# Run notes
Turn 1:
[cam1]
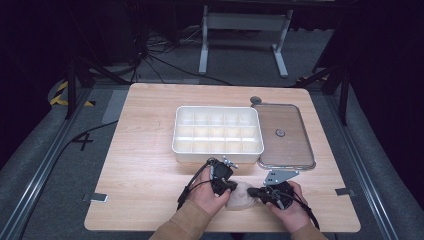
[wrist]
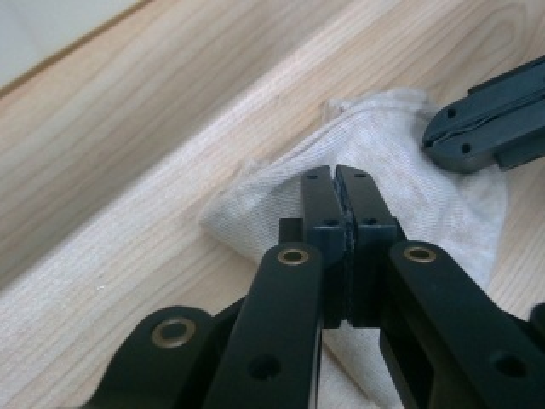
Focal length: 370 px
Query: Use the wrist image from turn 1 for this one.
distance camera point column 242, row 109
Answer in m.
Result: 0.130
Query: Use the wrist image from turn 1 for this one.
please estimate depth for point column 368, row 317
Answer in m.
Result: 0.079
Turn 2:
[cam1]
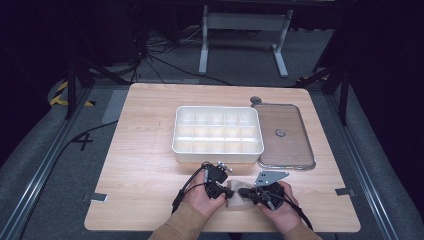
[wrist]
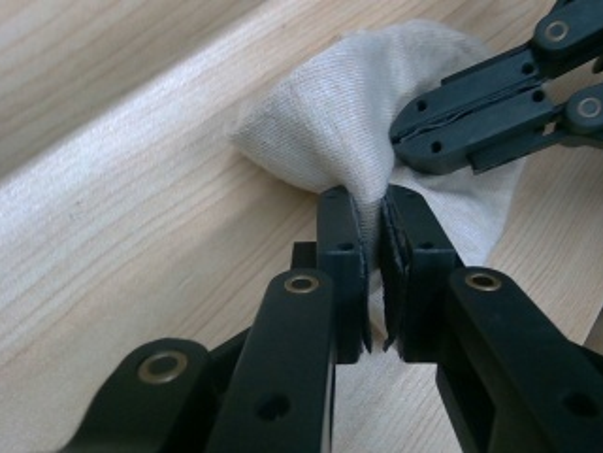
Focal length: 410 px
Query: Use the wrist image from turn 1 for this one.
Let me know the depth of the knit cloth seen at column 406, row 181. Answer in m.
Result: 0.103
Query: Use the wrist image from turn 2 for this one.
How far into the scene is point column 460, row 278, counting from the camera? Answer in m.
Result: 0.070
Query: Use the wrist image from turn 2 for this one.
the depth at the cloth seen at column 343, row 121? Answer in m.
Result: 0.088
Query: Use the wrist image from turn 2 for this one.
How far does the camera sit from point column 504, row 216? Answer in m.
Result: 0.119
